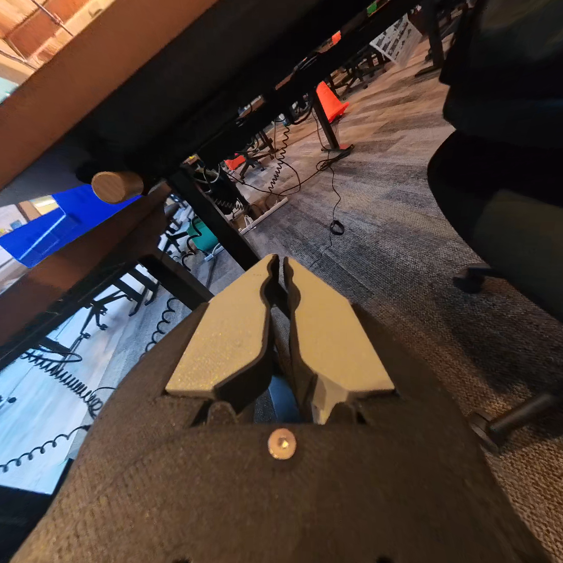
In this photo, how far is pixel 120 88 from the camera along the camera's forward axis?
0.183 meters

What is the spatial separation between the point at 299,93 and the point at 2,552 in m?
1.822

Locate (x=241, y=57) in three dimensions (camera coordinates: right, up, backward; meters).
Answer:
(-0.051, 0.284, -0.300)

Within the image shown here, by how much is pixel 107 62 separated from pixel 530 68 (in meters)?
0.307

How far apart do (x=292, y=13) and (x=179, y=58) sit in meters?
0.186

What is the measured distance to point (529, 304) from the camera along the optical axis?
579mm

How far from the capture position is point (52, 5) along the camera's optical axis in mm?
3516

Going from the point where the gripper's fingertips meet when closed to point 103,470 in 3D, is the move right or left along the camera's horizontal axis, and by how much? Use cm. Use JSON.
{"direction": "left", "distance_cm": 3.6}

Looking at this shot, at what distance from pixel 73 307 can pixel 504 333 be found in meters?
0.976

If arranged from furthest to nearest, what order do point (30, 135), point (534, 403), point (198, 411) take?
point (534, 403) → point (30, 135) → point (198, 411)

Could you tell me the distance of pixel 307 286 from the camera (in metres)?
0.107

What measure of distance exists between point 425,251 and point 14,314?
102.3cm

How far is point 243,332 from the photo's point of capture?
0.270 feet

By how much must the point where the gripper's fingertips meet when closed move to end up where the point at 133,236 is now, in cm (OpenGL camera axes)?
(-28.0, 7.2, -29.5)

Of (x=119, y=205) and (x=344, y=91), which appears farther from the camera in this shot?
(x=344, y=91)

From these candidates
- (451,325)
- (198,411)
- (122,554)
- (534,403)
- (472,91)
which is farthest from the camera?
(451,325)

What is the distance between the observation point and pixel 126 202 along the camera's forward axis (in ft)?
1.764

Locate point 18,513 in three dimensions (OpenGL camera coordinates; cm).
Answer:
(-93.3, -82.0, -83.7)

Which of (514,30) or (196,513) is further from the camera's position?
(514,30)

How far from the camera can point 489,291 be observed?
2.136ft

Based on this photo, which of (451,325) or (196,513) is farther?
(451,325)

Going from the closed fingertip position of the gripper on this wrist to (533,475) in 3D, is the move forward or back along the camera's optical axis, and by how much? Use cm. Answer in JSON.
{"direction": "forward", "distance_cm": 25.0}

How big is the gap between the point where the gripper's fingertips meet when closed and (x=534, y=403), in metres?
0.518

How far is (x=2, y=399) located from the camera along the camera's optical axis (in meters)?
2.582

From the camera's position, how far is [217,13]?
0.595 feet

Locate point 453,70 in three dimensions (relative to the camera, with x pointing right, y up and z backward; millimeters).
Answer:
(180, 221, -247)

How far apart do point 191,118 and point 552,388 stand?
741 millimetres
